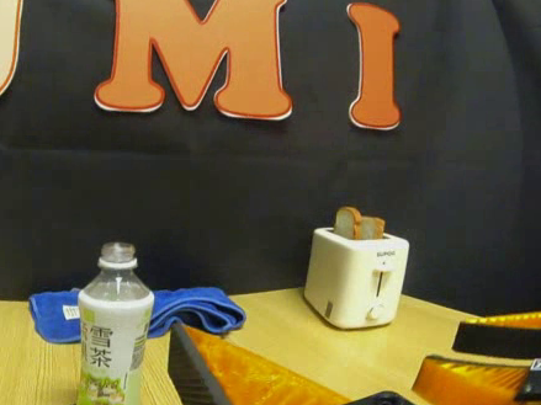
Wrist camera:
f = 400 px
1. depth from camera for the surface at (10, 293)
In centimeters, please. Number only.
56.6
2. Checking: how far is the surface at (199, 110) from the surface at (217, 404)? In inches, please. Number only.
24.5
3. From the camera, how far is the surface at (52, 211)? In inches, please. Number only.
22.7
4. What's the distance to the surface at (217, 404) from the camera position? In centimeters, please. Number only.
10.6
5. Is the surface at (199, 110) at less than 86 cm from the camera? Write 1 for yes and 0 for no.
1
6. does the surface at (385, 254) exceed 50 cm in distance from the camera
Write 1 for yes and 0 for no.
1
